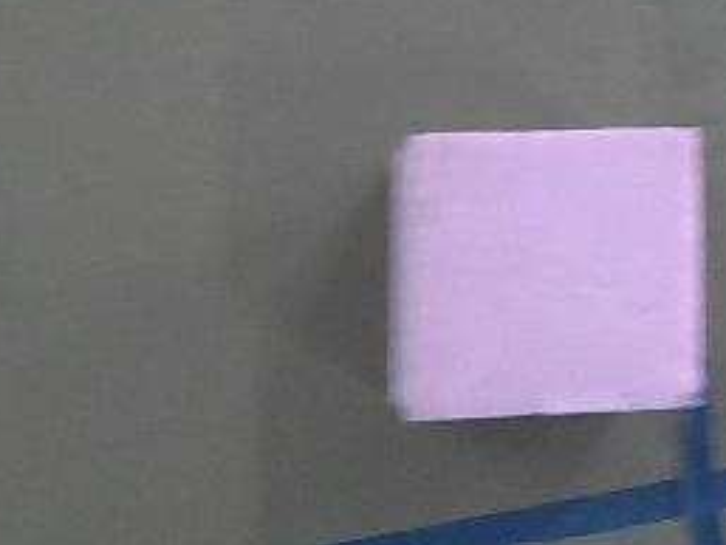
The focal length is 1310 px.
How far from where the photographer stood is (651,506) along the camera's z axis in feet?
1.08

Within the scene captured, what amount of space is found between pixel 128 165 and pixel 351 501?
0.319 feet

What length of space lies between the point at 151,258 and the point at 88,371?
0.03m

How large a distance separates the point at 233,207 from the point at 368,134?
3.7 centimetres

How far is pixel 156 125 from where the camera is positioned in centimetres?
32.7

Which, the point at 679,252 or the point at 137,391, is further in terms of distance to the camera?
the point at 137,391

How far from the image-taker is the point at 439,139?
26.8cm

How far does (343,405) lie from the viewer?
1.070 feet

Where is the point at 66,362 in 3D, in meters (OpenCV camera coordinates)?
(-0.069, 0.021, 0.325)

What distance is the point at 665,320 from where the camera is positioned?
0.27 m

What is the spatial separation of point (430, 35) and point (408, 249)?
83mm

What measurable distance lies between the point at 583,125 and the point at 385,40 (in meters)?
0.06

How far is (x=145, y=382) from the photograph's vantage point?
32.5 centimetres

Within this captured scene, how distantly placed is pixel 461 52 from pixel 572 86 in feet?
0.10

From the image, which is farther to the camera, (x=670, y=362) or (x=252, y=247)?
(x=252, y=247)

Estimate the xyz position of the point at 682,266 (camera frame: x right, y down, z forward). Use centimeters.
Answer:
(6.6, -0.1, 26.9)

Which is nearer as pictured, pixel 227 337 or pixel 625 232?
pixel 625 232

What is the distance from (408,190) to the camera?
0.27 metres

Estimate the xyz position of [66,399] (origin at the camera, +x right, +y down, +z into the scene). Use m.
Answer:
(-0.069, 0.029, 0.325)

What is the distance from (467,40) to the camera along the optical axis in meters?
0.33

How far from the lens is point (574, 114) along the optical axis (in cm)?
33.1
